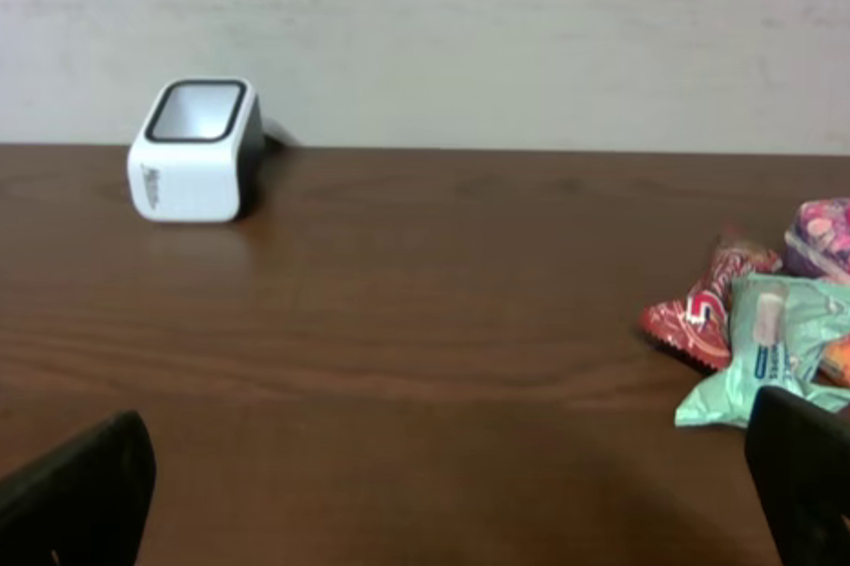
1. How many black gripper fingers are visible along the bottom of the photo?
Two black gripper fingers are visible.
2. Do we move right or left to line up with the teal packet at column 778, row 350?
right
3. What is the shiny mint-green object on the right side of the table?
It is a sealed packet.
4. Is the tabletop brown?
Yes, the tabletop is brown.
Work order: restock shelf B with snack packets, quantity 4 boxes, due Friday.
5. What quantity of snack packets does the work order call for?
The work order calls for 4 boxes.
